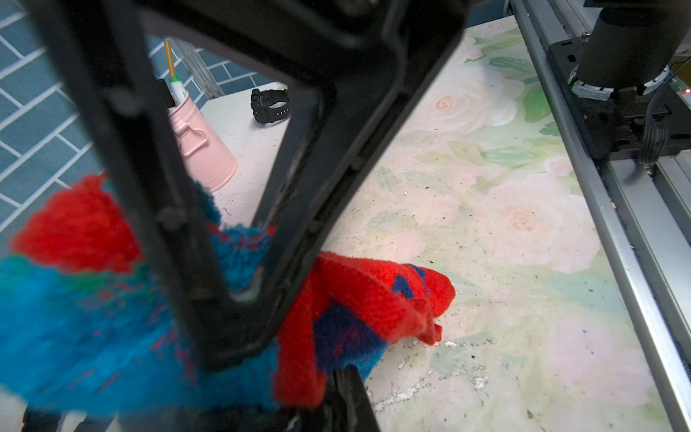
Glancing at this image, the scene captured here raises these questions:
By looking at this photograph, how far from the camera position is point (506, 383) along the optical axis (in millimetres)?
157

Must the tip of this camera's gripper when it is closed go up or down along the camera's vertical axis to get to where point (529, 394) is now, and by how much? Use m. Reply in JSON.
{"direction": "down", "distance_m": 0.045}

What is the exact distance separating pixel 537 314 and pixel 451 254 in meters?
0.07

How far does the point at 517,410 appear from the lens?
0.488 ft

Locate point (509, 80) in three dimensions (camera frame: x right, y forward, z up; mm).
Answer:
(224, 316, 185)

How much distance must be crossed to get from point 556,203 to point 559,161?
50 mm

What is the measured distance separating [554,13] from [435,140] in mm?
292

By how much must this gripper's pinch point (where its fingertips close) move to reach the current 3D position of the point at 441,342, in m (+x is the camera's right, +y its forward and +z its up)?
(0.077, 0.085, -0.027)

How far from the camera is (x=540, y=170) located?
233 mm

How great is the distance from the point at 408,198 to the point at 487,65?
0.822ft

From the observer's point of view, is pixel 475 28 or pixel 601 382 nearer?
pixel 601 382

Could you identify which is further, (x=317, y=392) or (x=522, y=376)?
(x=522, y=376)

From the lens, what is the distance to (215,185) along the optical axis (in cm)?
38.0

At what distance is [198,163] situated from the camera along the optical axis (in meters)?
0.35

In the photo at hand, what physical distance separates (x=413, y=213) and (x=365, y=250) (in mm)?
61

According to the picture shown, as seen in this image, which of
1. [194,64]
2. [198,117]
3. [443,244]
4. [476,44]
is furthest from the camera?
[194,64]

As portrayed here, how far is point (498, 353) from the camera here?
16.6cm

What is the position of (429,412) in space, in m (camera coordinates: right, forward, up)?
(0.061, 0.160, -0.112)

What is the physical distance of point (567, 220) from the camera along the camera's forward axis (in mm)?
201

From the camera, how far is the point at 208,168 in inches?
14.34

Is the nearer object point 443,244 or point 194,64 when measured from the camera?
point 443,244

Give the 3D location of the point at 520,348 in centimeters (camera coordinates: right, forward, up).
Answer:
(12.5, 16.4, -7.4)

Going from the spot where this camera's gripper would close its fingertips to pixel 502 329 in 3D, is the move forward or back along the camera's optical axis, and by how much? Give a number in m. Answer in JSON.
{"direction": "forward", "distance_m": 0.078}

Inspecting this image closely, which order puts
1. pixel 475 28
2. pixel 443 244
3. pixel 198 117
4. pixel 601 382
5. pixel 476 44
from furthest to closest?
1. pixel 475 28
2. pixel 476 44
3. pixel 198 117
4. pixel 443 244
5. pixel 601 382

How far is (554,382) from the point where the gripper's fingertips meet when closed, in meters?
0.15

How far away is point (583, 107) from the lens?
9.61 inches

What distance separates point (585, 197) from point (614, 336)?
113 millimetres
